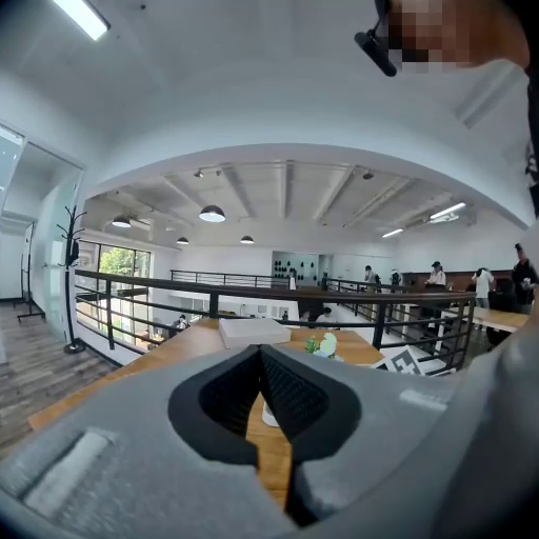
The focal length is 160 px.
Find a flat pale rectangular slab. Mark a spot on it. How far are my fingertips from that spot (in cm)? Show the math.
Where the fingertips would meet: pixel (274, 340), depth ≈ 11.0 cm
Flat pale rectangular slab: pixel (254, 328), depth ≈ 76.4 cm
Ahead = object depth - fingertip depth = 76.4 - 11.0 = 65.4 cm
Right of the fingertips ≈ -5.7 cm
Down from the fingertips ≈ 25.3 cm
Straight-line distance = sqrt(ahead^2 + right^2 + down^2) = sqrt(65.4^2 + (-5.7)^2 + 25.3^2) = 70.4 cm
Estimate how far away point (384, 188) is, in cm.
365.6
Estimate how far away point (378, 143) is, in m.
1.026
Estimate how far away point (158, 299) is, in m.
7.125
